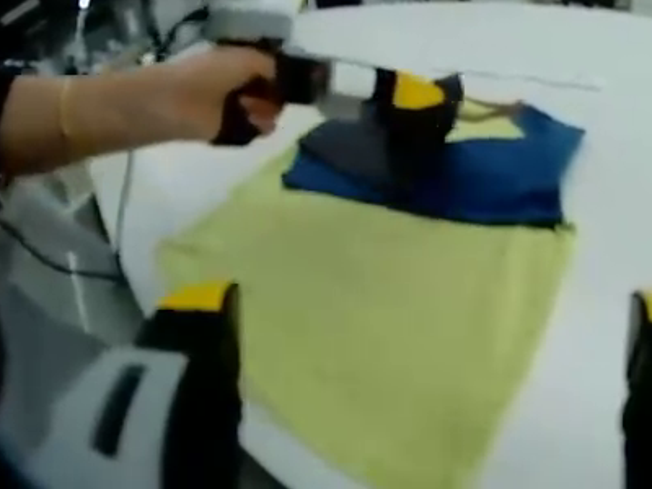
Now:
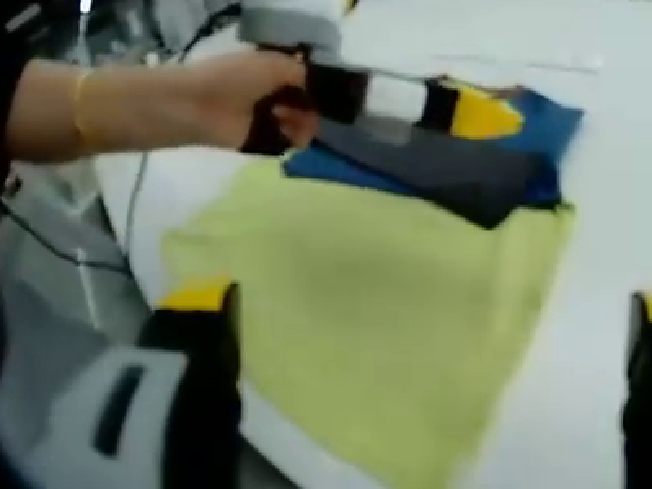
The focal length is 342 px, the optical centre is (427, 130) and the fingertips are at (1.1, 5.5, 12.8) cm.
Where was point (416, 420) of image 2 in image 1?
[420, 429]
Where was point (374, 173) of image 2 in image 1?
[374, 189]
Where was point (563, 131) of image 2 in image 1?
[564, 149]
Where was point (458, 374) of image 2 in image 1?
[462, 386]
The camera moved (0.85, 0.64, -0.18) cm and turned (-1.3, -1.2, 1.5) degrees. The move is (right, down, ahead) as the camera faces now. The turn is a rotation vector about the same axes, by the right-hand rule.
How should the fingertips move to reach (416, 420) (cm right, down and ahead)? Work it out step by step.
Match in image 1: (420, 429)
Lens distortion: too large to triangulate
Depth ≈ 14.2 cm
Right of the camera ≈ -0.6 cm
Down from the camera ≈ 16.4 cm
Offset = (right, down, depth) - fingertips = (-0.6, 16.4, 14.2) - (1.1, 5.5, 12.8) = (-1.7, 10.9, 1.4) cm
Between the fingers? no
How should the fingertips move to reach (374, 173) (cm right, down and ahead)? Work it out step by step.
Match in image 1: (374, 189)
Lens distortion: small
Without the rotation = (374, 189) rotated by (1.3, 1.2, -1.5) degrees = (383, 182)
Disparity in x = 383 - 374 = 9 px, too small to triangulate
Depth ≈ 34.6 cm
Right of the camera = (x - centre x) · depth / focal length = (374 - 427) · 34.6 / 342 = -5.4 cm
Down from the camera = (y - centre y) · depth / focal length = (173 - 130) · 34.6 / 342 = 4.4 cm
Offset = (right, down, depth) - fingertips = (-5.4, 4.4, 34.6) - (1.1, 5.5, 12.8) = (-6.5, -1.1, 21.8) cm
Between the fingers? no
